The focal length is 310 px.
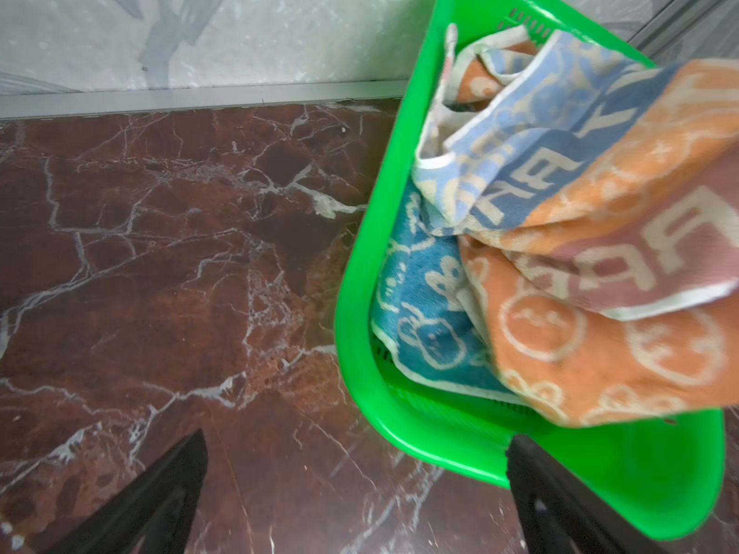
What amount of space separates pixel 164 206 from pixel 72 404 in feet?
0.453

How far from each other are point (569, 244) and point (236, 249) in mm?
239

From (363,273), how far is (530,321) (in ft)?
0.419

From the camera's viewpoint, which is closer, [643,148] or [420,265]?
[643,148]

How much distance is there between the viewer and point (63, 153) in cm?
22.3

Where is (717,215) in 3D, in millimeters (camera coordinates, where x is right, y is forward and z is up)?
(172, 163, 28)

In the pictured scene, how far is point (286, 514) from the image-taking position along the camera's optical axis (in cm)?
21.1

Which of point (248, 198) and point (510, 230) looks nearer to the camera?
point (510, 230)

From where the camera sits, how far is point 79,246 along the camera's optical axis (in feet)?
0.693

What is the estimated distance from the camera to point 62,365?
0.192 metres

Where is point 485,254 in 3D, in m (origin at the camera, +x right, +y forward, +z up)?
(0.089, 0.246, 0.016)

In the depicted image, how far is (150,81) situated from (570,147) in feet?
1.142

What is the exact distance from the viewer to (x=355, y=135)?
0.306m

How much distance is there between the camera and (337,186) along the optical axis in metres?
0.286

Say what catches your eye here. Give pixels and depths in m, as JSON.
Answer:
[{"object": "teal-blue towel", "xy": [426, 307], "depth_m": 0.263}]

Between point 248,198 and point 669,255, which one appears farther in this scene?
point 248,198

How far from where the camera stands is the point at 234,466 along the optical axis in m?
0.208

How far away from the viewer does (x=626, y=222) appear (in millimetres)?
194
